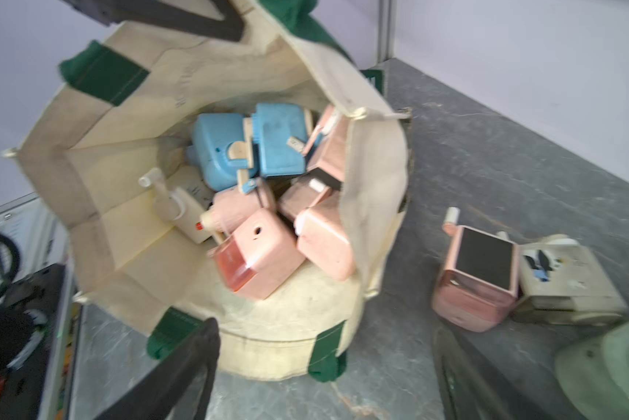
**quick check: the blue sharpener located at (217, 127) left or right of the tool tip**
Left.

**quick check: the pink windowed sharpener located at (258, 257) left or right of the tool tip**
Left.

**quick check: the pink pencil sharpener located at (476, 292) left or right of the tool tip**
Right.

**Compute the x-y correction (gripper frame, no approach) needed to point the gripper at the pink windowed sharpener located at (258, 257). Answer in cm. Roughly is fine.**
Left by 6 centimeters, down by 7 centimeters.

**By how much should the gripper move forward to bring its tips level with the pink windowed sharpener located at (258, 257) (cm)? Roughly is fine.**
13 centimeters.

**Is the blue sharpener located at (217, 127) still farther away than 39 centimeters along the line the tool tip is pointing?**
No.

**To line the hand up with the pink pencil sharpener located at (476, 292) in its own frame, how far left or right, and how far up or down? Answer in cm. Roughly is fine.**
Right by 13 centimeters, down by 7 centimeters.

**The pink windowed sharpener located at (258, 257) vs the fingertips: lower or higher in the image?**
Higher.

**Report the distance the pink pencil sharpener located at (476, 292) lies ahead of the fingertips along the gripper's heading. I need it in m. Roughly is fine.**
0.09 meters.

